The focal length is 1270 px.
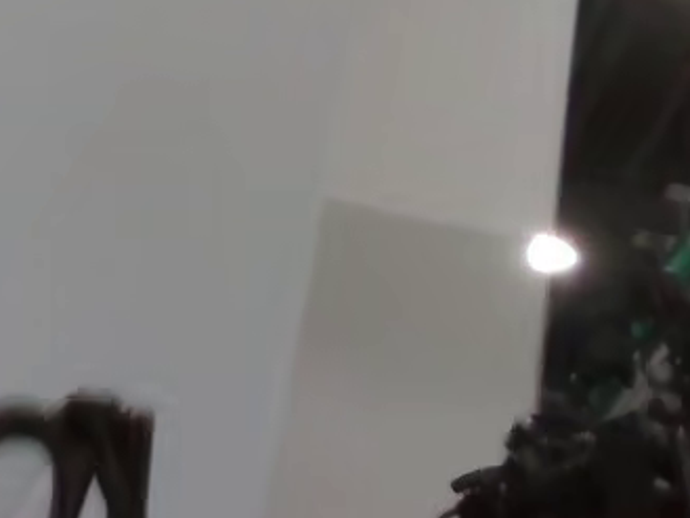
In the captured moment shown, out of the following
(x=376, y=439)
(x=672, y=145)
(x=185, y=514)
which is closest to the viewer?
(x=185, y=514)

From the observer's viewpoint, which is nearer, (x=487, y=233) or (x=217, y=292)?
(x=217, y=292)

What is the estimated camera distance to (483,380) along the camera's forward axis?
1.874m

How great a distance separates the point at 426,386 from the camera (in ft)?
6.105

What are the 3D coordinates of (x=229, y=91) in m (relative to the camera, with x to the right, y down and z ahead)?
(-0.091, -0.133, 1.005)

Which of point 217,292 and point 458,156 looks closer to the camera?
point 217,292

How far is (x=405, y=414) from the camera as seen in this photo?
6.041 ft

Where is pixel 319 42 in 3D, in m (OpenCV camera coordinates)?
(-0.020, -0.177, 1.043)

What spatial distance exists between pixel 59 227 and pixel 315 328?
98.1 centimetres

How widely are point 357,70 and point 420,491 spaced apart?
0.695m

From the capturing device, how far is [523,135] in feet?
6.759

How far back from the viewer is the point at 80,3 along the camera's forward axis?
1.014 metres

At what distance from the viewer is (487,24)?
214.8 centimetres

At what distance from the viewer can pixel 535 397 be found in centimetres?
188.8

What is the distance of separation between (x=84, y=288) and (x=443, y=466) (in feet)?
3.271

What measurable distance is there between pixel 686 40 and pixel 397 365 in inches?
84.53

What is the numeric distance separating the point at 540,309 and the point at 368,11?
58.3cm

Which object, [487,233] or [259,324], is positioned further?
[487,233]

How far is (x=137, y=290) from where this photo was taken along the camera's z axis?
0.918m

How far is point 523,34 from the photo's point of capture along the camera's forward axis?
2.145m

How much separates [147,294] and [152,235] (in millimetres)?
48

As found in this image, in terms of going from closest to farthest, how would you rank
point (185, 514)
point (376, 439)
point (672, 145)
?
1. point (185, 514)
2. point (376, 439)
3. point (672, 145)

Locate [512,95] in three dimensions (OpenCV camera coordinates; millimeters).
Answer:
(270, -265, 2090)
